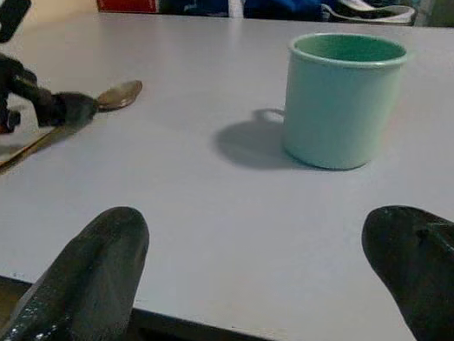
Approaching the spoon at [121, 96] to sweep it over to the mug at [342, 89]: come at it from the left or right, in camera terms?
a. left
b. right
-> a
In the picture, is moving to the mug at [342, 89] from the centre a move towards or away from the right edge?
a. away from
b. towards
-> b
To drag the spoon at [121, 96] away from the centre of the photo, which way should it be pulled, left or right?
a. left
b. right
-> a
